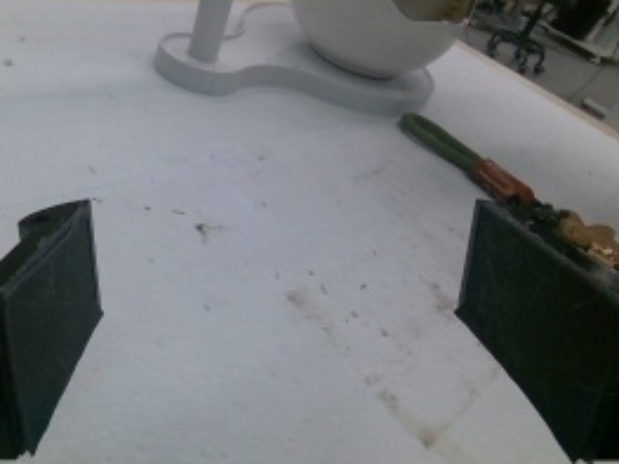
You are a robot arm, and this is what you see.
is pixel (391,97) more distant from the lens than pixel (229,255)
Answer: Yes
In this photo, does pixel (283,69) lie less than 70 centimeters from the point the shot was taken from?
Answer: Yes
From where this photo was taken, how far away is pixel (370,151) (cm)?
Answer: 33.8 centimeters
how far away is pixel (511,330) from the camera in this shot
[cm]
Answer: 9.6 centimeters
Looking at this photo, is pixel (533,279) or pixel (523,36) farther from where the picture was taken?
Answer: Pixel (523,36)
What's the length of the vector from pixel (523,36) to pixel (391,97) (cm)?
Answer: 371.1 centimeters
